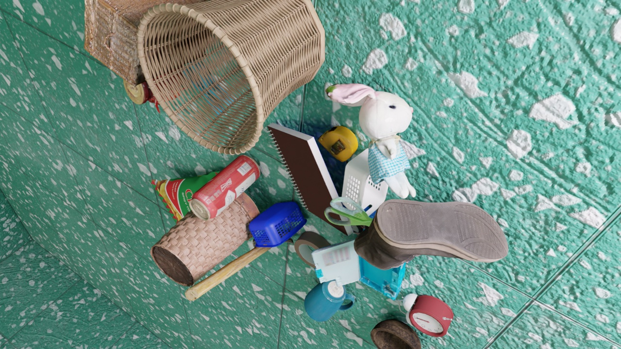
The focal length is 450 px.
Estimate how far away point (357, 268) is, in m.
0.86
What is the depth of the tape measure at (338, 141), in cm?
78.7
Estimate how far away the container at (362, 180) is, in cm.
78.0
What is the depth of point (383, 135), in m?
0.61
